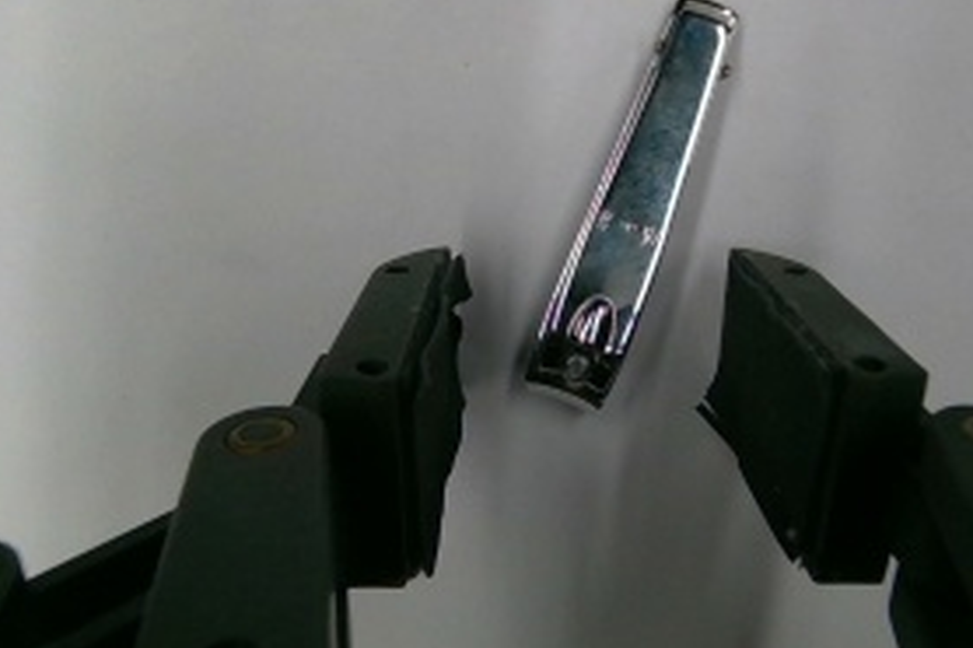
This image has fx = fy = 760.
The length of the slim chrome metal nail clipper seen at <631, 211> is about 56 millimetres.
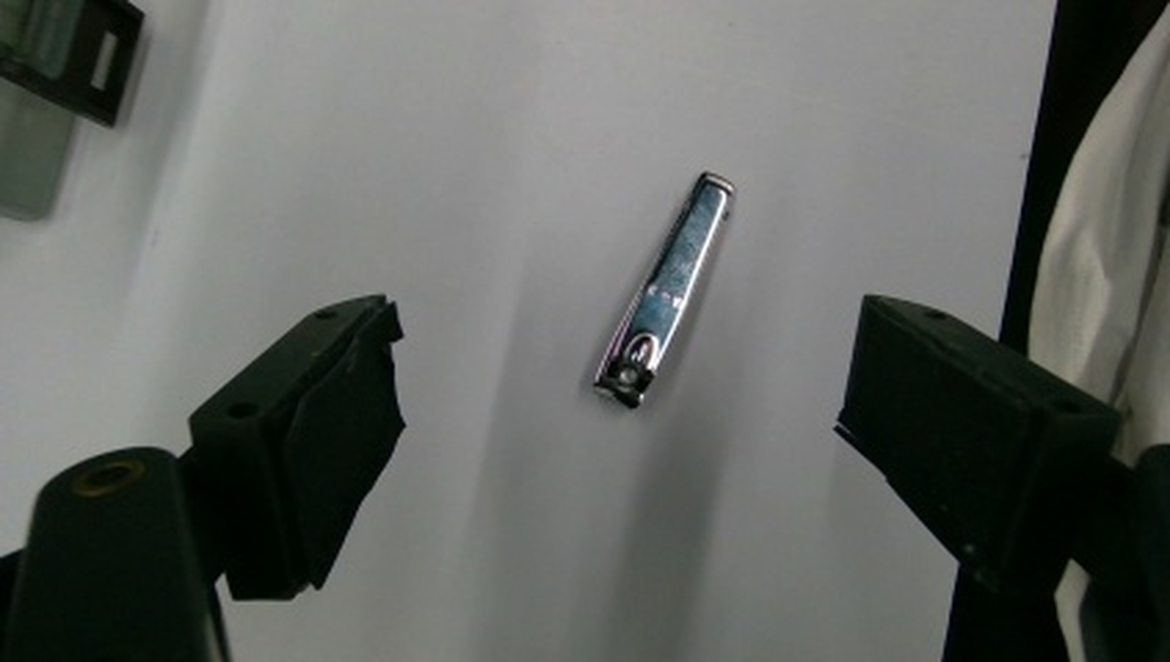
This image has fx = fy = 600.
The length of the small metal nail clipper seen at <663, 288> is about 57 millimetres.
